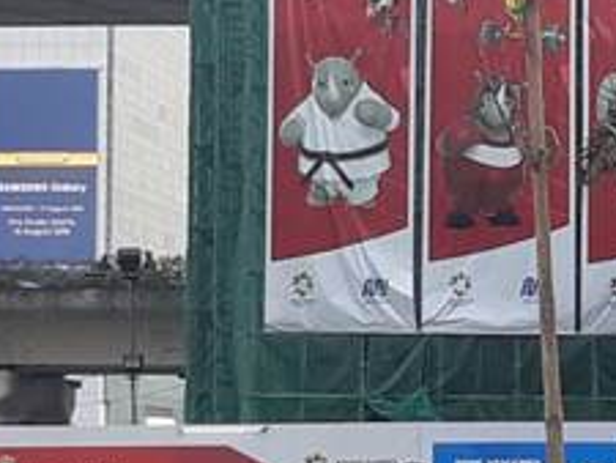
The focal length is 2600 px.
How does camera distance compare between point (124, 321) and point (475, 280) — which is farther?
point (124, 321)

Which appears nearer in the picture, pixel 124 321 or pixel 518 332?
pixel 518 332

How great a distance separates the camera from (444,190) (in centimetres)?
3457

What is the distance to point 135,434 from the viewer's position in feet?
92.7

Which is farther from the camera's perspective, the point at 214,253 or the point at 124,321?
the point at 124,321

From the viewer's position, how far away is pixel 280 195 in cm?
3449

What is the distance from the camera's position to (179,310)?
46377mm

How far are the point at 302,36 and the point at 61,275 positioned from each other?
12707 mm

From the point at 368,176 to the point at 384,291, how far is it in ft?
5.12

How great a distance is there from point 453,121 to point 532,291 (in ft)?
8.21

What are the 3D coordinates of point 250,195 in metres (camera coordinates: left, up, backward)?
(0.78, 0.48, -35.22)

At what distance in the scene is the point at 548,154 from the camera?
14.8 m

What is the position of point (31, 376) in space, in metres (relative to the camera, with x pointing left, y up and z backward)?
(5.13, -2.70, -48.46)

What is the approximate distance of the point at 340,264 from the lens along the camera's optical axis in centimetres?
3438

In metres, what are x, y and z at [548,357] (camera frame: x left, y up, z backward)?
(-1.33, -0.70, -14.34)

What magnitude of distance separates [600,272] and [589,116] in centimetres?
210

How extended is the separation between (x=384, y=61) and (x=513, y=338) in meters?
4.42

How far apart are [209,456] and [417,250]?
23.0 feet

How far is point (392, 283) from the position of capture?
3438cm

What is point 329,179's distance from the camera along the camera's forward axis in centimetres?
3459

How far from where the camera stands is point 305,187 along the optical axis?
3454cm
